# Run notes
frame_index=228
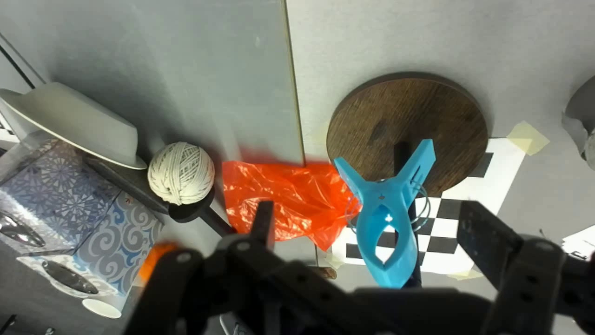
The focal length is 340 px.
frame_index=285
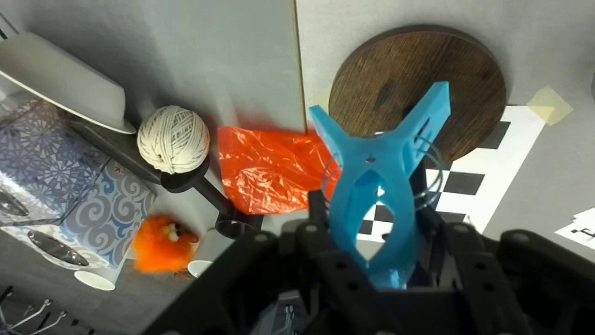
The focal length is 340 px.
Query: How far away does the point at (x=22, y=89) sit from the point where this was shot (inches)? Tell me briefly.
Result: Around 17.1 inches.
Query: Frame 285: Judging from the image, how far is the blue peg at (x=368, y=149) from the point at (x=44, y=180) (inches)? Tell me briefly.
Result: Straight line: 15.6 inches.
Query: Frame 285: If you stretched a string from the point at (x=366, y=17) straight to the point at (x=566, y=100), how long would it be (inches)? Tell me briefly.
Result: ~8.0 inches
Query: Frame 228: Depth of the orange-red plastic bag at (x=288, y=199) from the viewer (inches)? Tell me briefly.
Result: 18.0 inches.
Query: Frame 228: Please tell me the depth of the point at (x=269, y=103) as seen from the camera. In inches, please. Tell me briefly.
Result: Depth: 14.9 inches.
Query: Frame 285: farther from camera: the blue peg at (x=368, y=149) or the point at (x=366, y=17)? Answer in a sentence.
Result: The point at (x=366, y=17), it's more distant.
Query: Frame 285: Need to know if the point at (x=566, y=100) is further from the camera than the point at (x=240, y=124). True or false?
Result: False
